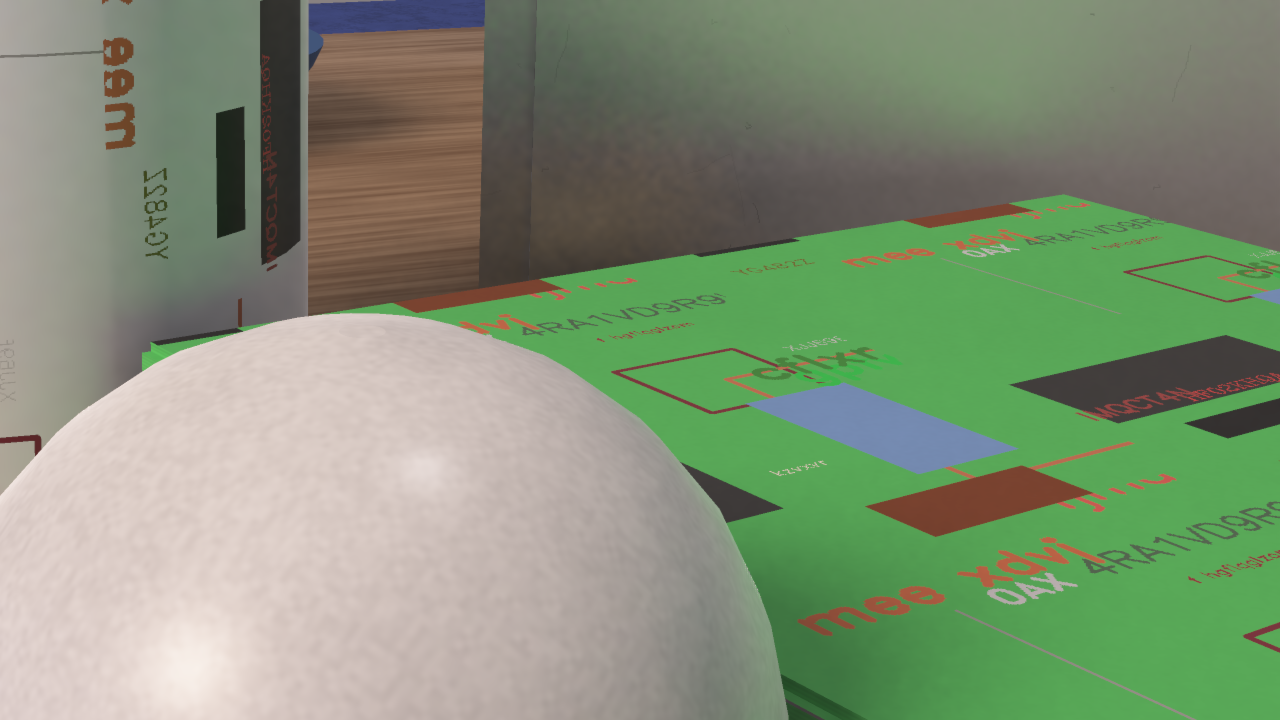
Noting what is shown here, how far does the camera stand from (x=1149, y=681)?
170mm

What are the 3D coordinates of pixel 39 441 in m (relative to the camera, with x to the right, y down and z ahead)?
(-0.061, 0.008, 0.242)

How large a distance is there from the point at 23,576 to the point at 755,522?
74 mm

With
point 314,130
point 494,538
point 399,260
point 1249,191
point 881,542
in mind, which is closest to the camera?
point 494,538

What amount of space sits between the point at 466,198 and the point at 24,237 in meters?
0.200

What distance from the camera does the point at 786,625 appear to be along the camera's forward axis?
177 mm

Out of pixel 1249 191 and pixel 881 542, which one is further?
pixel 1249 191

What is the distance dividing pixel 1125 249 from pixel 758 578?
4.87 inches

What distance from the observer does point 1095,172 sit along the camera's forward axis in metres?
0.338

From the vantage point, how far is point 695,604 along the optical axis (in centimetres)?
14.2

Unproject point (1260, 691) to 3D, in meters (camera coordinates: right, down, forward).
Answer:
(0.044, 0.024, 0.169)

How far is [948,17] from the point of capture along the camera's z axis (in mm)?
331

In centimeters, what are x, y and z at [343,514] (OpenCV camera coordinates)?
(-1.7, 0.9, 13.4)

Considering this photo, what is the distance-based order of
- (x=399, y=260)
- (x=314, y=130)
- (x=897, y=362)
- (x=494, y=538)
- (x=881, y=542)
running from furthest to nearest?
(x=314, y=130) → (x=399, y=260) → (x=897, y=362) → (x=881, y=542) → (x=494, y=538)

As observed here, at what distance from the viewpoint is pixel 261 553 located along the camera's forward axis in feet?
0.434

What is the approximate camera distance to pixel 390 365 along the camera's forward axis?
0.472 ft

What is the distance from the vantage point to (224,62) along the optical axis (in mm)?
246

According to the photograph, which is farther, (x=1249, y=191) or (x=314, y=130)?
(x=314, y=130)

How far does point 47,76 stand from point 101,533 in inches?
4.17

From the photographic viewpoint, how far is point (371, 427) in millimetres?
138

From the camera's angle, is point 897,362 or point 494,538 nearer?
point 494,538

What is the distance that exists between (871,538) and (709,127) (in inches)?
5.79
